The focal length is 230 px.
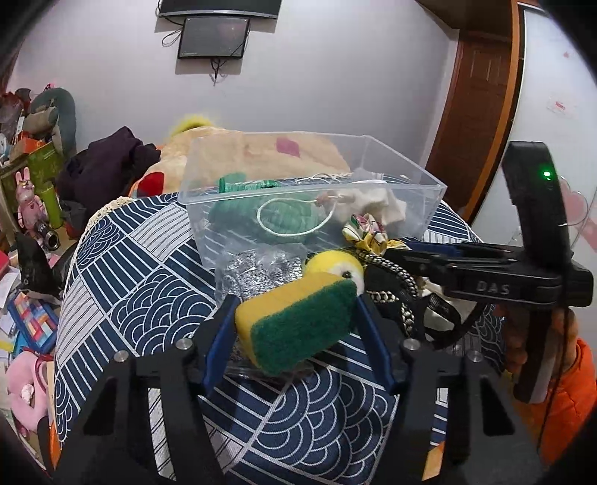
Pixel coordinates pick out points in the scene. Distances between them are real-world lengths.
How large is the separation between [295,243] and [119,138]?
0.69m

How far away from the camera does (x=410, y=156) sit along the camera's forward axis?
2033 millimetres

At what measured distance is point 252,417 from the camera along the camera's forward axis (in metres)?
0.10

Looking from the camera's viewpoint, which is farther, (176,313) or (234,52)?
(234,52)

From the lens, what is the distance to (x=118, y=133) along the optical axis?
0.51 metres

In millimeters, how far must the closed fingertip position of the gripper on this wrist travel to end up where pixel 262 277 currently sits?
31

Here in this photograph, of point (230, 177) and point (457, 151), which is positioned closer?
point (230, 177)

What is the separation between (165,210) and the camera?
242 mm

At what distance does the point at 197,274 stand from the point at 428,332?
0.622ft

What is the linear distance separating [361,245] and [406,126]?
2.17m

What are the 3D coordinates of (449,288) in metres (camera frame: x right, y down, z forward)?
(0.094, 0.029, 0.119)

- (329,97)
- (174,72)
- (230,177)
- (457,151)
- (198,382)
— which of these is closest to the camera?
(198,382)

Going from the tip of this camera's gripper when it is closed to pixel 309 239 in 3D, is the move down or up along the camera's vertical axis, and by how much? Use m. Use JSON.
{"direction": "up", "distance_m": 0.036}

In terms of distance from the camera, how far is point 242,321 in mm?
97

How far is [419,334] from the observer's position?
119 mm

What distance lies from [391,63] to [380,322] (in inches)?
81.57

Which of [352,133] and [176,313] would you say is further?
[352,133]

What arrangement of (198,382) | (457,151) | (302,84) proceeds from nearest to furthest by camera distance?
(198,382) < (302,84) < (457,151)

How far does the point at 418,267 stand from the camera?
14.2cm

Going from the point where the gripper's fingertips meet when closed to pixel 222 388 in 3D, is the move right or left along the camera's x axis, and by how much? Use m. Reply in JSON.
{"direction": "left", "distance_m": 0.047}

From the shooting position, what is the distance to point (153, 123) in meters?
1.10

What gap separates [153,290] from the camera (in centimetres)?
16.1

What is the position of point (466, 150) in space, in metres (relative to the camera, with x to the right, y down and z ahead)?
(1.533, -0.832, 1.563)

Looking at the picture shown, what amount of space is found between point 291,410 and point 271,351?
0.05 m

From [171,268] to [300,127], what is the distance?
1.58 metres

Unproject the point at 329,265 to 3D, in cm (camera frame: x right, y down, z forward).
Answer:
(2.1, 1.6, 15.6)

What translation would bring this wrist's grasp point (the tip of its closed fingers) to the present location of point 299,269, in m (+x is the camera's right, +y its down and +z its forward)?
(0.001, -0.015, 0.028)
